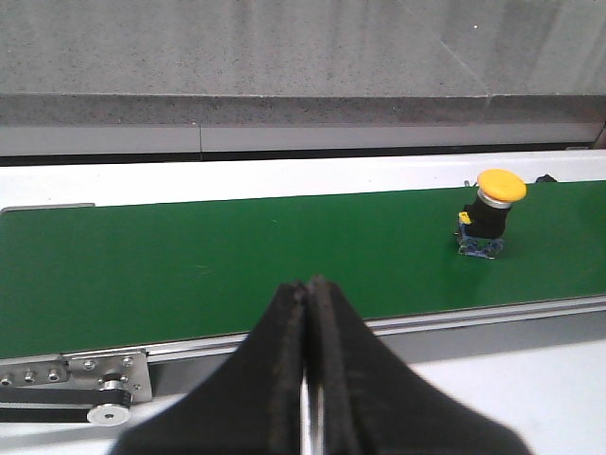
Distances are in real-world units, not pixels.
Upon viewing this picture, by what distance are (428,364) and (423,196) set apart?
161mm

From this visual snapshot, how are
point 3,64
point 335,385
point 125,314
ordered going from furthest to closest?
point 3,64 → point 125,314 → point 335,385

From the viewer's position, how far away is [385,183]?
1.968ft

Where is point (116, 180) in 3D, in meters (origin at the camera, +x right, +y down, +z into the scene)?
(-0.222, -0.031, 0.555)

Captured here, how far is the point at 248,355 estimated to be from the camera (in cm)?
7.8

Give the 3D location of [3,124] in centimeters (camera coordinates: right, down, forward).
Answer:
(-33.5, -9.1, 52.2)

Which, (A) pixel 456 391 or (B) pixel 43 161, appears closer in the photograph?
(A) pixel 456 391

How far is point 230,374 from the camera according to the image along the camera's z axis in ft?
0.235

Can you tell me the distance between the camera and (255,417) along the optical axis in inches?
2.37

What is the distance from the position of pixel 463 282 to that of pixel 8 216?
1.274ft

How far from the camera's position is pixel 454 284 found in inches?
15.15

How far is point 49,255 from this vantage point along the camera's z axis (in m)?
0.371

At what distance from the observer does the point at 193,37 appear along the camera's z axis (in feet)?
2.170

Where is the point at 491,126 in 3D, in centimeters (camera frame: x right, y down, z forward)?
(26.3, -11.1, 65.3)

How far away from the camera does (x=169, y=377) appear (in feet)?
1.234

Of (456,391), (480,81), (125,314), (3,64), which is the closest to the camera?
(125,314)

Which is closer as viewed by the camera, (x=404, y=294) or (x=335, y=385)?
(x=335, y=385)

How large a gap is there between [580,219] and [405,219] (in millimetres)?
176

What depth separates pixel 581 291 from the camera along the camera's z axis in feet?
1.273

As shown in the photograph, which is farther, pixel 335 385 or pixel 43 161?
pixel 43 161

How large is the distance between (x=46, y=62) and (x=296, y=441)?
61.5cm

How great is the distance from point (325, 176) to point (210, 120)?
0.159 m

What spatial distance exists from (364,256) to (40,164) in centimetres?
41.7
